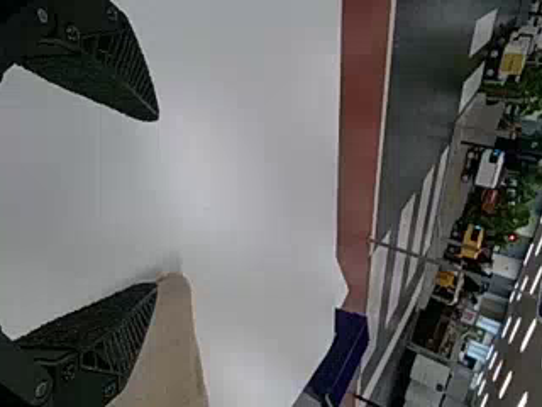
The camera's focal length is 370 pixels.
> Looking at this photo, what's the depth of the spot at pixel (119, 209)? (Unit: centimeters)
31.7
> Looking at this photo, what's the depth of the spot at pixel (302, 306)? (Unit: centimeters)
68.6
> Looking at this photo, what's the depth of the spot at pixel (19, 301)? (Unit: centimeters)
27.2
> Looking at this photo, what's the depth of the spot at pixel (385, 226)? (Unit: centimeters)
402.1
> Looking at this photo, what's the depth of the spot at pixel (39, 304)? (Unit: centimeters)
28.5
